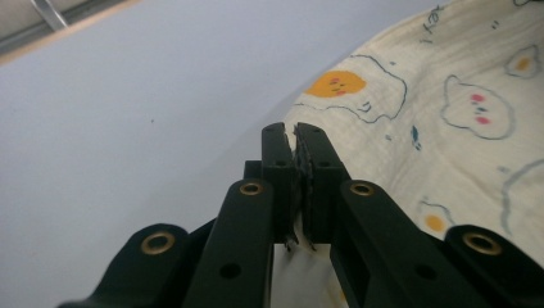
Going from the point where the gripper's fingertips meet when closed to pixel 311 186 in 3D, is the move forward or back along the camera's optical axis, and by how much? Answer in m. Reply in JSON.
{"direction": "back", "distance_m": 0.022}

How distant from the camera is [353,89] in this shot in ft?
0.517

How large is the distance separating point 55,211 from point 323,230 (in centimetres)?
16.4

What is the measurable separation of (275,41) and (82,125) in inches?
6.34

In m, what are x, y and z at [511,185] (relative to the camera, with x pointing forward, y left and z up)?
(0.163, -0.141, -0.018)

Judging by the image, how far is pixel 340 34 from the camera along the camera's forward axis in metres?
0.243

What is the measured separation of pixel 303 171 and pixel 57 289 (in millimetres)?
146

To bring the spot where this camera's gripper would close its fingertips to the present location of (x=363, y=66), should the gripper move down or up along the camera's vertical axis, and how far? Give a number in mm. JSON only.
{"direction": "up", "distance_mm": 51}

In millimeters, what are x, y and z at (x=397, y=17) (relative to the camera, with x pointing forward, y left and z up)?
(255, -115, 126)

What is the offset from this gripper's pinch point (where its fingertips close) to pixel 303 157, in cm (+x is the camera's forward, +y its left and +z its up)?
(-1.0, -0.6, -0.6)

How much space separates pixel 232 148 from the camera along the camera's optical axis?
0.186m

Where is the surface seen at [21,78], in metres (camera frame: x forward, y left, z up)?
(0.214, 0.194, 0.058)

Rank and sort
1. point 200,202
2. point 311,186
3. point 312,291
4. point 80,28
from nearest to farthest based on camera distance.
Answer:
point 311,186 < point 312,291 < point 200,202 < point 80,28

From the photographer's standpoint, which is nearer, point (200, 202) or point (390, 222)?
point (390, 222)

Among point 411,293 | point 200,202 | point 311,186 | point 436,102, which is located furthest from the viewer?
point 436,102

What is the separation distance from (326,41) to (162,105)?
14.5 centimetres

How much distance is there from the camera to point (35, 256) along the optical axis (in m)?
0.151

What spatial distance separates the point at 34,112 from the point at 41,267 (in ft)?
0.375

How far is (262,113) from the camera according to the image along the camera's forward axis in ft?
0.657

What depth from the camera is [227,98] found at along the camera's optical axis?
0.207 meters

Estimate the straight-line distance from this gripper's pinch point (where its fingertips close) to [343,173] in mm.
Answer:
32

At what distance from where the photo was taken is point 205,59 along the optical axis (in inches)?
8.92

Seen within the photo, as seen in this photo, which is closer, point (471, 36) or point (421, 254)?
point (421, 254)

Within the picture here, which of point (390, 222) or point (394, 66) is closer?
point (390, 222)

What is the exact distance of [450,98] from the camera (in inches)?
7.75

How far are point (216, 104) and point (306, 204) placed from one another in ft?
0.444

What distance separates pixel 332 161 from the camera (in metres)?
0.086
